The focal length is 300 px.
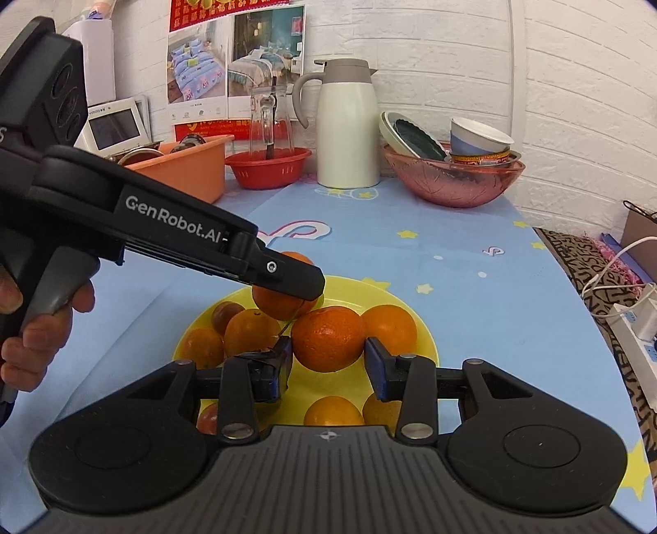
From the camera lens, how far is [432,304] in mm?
263

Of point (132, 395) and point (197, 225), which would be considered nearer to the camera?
point (132, 395)

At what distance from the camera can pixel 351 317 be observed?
14.0cm

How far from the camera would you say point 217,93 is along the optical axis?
0.632 m

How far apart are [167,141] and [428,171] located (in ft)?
2.415

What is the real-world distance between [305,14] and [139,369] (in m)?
0.703

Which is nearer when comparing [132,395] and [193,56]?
[132,395]

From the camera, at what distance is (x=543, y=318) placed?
0.231 m

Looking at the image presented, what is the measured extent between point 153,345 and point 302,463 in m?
0.230

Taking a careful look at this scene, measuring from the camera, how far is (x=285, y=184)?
0.599 metres

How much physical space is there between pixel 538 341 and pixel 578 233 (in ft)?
1.963

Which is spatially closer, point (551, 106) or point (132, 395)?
point (132, 395)

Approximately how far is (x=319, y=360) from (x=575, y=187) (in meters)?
0.743

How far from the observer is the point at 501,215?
1.469 feet

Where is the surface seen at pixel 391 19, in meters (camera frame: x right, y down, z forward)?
(0.128, -0.519, 0.476)

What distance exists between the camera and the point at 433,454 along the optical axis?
4.7 centimetres

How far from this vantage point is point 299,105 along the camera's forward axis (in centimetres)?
52.6

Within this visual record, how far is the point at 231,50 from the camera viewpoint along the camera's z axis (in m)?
0.568

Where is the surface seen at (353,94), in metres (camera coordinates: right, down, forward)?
(0.043, -0.318, 0.499)

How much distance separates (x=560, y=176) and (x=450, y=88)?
12.75 inches

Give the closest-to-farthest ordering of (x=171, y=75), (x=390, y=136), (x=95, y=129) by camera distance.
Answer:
(x=390, y=136)
(x=95, y=129)
(x=171, y=75)

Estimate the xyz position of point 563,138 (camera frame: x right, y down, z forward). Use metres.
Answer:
(0.522, -0.288, 0.490)

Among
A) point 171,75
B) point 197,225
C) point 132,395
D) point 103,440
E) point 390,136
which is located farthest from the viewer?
point 171,75
